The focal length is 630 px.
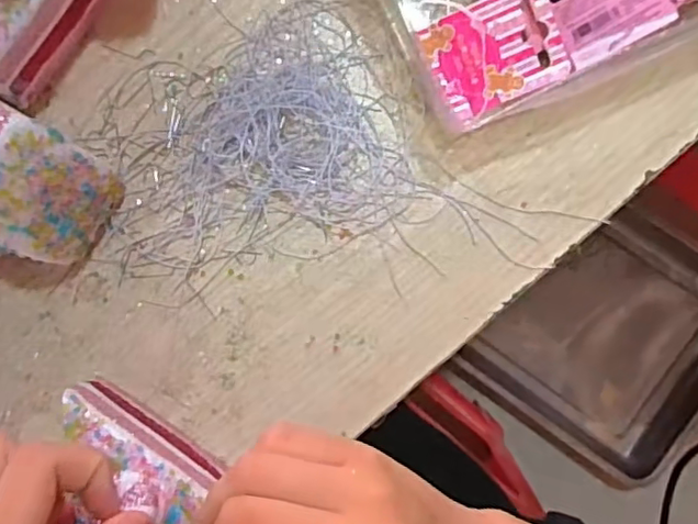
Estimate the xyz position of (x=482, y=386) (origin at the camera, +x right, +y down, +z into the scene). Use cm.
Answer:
(18.1, 17.2, 92.4)

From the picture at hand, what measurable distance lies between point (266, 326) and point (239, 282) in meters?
0.024

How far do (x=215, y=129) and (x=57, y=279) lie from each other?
0.105 m

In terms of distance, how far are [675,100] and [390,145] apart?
0.129 metres

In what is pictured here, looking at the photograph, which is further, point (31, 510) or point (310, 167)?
point (310, 167)

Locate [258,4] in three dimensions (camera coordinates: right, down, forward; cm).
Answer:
(-4.4, -12.3, 29.7)

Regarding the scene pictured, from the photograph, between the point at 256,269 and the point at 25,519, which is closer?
the point at 25,519

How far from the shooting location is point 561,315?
99.6cm

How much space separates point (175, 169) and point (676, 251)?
878mm

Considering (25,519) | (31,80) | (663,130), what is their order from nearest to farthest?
(25,519)
(31,80)
(663,130)

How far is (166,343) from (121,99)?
0.392 feet

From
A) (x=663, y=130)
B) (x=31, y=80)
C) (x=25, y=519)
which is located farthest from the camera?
(x=663, y=130)

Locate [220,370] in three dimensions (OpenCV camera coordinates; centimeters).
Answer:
(-6.1, 5.1, 29.2)

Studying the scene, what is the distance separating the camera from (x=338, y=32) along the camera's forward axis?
0.299 m

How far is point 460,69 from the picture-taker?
0.925 ft

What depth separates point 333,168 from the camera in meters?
0.293

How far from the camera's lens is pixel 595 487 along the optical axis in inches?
39.40

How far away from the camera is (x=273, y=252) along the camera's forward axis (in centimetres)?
29.4

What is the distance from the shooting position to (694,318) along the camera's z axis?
0.971 meters

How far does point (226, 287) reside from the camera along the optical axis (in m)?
0.293

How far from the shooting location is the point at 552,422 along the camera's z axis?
0.921 m

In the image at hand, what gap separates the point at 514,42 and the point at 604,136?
0.062 m
